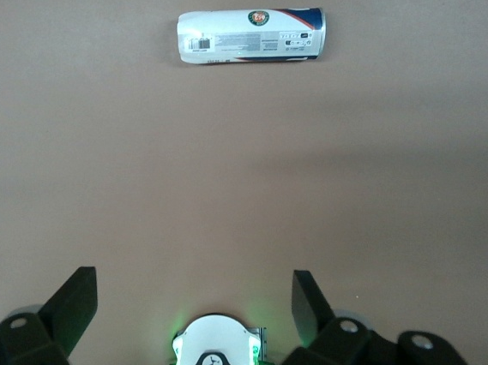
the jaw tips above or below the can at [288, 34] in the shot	below
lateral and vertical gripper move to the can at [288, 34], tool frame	right 4.4 in, up 8.5 in
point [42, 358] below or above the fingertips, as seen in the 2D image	below
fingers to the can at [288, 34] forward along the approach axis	12.7 in
